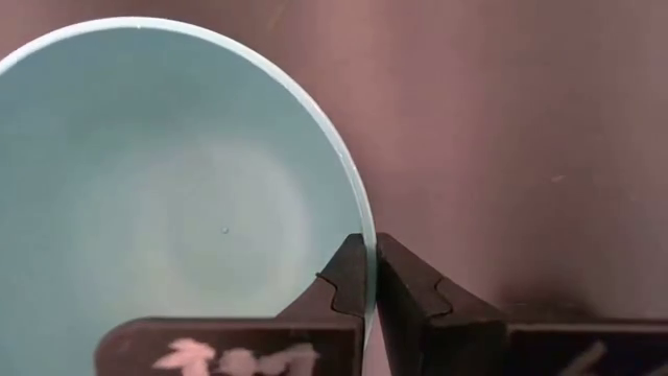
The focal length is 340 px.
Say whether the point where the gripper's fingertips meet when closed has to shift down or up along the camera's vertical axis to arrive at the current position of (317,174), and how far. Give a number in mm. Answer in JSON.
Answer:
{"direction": "up", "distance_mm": 24}

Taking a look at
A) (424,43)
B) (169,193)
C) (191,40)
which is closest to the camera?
(191,40)

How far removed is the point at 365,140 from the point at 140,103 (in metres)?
0.156

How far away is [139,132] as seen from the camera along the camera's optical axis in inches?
5.22

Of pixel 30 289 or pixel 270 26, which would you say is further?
pixel 270 26

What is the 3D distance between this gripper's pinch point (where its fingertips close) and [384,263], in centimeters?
2.6

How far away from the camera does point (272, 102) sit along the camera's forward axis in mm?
115

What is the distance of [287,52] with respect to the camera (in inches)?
9.66

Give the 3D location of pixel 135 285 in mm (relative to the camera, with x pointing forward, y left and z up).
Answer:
(143, 86, -41)

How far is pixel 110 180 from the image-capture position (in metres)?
0.139

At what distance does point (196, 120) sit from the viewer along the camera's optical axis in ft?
0.428

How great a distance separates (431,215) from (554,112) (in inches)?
4.64

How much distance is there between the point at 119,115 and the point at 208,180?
40 mm

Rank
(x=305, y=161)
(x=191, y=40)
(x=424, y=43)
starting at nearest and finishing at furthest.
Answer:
(x=191, y=40)
(x=305, y=161)
(x=424, y=43)

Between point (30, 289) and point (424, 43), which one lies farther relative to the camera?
point (424, 43)

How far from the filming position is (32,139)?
11.9 cm

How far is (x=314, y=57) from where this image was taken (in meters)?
0.246

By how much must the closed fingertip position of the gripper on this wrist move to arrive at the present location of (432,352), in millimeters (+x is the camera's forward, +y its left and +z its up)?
(-55, -5, -8)

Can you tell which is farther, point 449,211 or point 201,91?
point 449,211

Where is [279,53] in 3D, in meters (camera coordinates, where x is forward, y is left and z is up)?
(0.245, 0.041, 0.099)

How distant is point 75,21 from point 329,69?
7.47 inches

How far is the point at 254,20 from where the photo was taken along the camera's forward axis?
0.245 meters

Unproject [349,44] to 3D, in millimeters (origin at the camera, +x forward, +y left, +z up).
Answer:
(245, -10, 106)

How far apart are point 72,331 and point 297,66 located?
0.657 feet

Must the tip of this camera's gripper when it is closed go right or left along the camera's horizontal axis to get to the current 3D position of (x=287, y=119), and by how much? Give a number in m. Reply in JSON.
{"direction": "left", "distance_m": 0.027}

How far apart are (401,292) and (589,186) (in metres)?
0.251

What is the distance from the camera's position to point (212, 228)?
14.7 centimetres
